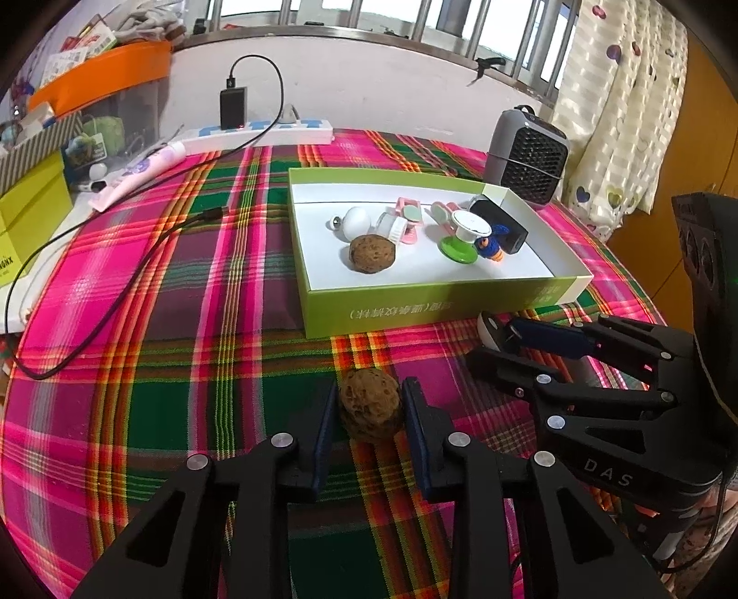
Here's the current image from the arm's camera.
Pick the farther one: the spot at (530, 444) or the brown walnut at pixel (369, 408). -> spot at (530, 444)
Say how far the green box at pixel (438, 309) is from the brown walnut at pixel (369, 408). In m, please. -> 0.076
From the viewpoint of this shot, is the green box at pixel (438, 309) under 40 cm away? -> Yep.
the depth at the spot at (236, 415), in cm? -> 11.4
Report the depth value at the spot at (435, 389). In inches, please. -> 5.5
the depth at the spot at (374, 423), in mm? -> 101
